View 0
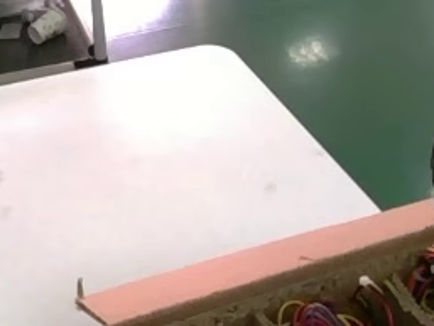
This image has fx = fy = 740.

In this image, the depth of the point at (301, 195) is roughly 93 cm.
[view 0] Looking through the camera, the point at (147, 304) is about 46 cm away.
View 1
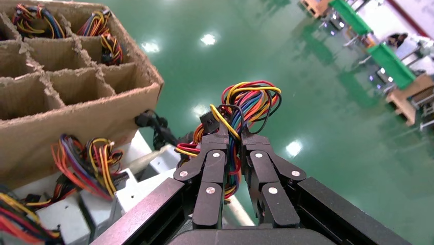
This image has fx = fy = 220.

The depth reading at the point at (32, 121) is 33 cm.
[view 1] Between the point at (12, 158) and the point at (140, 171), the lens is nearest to the point at (12, 158).
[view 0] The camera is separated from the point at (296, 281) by 48 cm.
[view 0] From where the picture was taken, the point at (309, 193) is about 94 cm away.
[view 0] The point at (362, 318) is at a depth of 50 cm.
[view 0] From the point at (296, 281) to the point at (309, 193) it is 46 cm.
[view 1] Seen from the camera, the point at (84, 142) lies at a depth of 46 cm.
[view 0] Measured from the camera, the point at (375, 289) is 49 cm away.
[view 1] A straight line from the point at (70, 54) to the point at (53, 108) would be 15 cm long.
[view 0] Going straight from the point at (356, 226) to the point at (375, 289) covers 5 cm.
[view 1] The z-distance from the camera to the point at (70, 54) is 48 cm.
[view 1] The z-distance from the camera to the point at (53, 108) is 40 cm.
